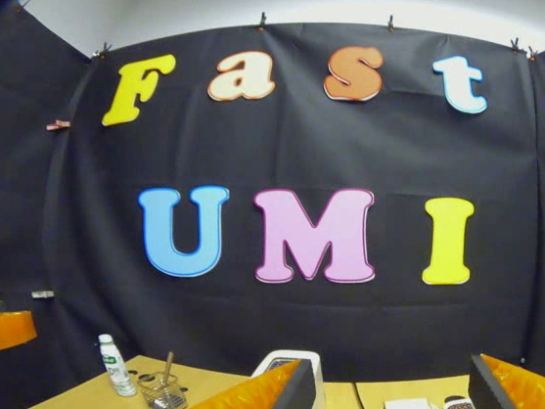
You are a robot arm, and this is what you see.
What's the distance between point (193, 220) and point (362, 120)?
A) 28.5cm
B) 98.5cm
C) 43.1cm
D) 65.2cm
Answer: D
How far away from the viewer does point (511, 325) sit?
A) 130.6cm
B) 77.0cm
C) 221.4cm
D) 45.4cm
Answer: B
Work out how far point (416, 386) is from the camera's viewpoint.
A) 107.4cm
B) 63.6cm
Answer: B
Work out how far point (311, 330) is from the camera's viewpoint.
A) 148.3cm
B) 90.2cm
Answer: B
Compute the depth of point (193, 220) in camera coordinates.
A) 222.7cm
B) 1076.0cm
C) 489.5cm
D) 101.3cm
Answer: D
Point (238, 210): less than 40cm from camera?
A) Yes
B) No
Answer: B
Is the gap between the camera and point (362, 120) smaller than 50cm?
A) No
B) Yes
Answer: A
